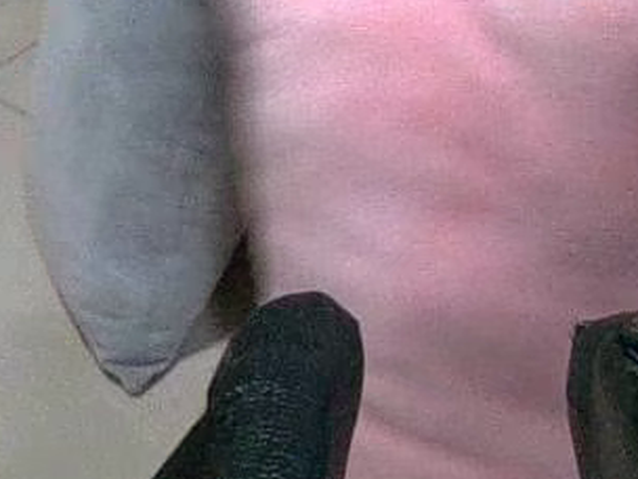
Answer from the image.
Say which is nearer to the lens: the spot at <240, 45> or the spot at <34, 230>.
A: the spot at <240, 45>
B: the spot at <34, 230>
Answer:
A
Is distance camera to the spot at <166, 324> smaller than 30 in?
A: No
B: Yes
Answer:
B
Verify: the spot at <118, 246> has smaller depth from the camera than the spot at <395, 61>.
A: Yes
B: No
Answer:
B
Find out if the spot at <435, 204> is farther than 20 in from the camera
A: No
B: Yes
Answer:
A
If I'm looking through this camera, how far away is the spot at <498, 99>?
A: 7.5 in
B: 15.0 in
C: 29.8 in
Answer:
B
